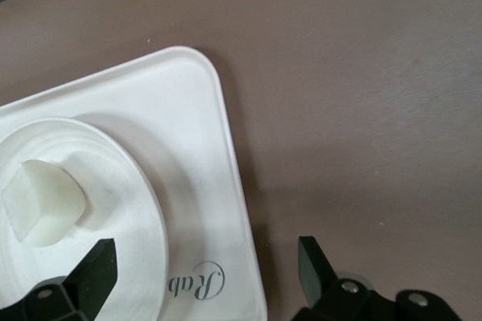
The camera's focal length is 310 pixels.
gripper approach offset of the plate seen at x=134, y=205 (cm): 7.8
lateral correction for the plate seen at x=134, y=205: left
